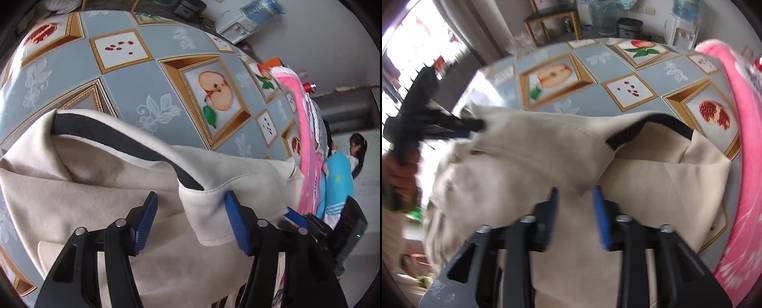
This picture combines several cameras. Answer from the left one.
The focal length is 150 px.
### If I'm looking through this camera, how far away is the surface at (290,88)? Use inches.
16.6 in

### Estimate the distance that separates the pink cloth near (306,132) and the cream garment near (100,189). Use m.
0.584 m

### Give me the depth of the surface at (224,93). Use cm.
20.6 cm

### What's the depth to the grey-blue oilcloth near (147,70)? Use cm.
14.0 cm

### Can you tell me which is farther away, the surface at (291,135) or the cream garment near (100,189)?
the surface at (291,135)

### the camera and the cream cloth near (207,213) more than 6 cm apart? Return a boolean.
true

